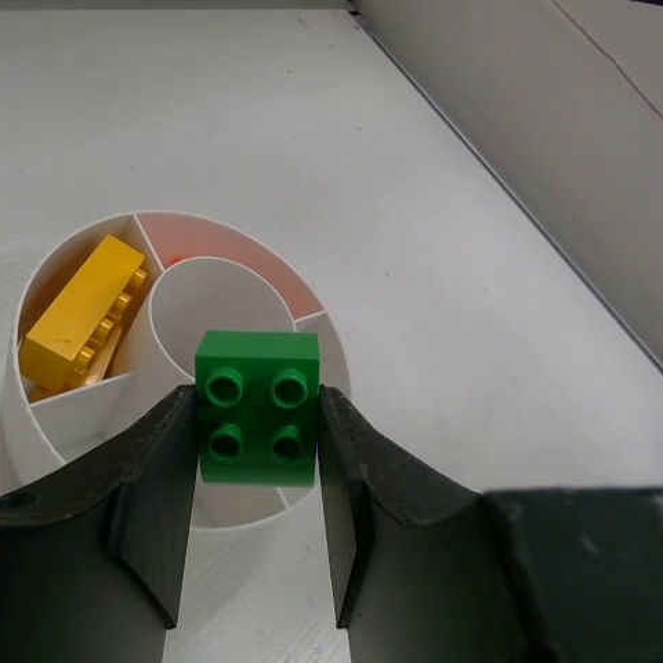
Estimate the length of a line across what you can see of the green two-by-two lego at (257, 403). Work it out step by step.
True size ≈ 4.1 cm
Edges: (257, 332), (257, 485)
Apparent size = 485 - 332 = 153 px
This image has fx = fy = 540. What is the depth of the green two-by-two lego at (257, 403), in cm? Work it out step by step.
Depth = focal length · true size / apparent size = 540 · 4.1 / 153 = 14.5 cm
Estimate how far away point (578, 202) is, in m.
0.671
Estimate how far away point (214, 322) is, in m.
0.242
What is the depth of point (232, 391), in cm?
13.6
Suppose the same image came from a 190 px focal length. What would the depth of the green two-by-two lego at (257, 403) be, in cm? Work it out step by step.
Depth = focal length · true size / apparent size = 190 · 4.1 / 153 = 5.1 cm
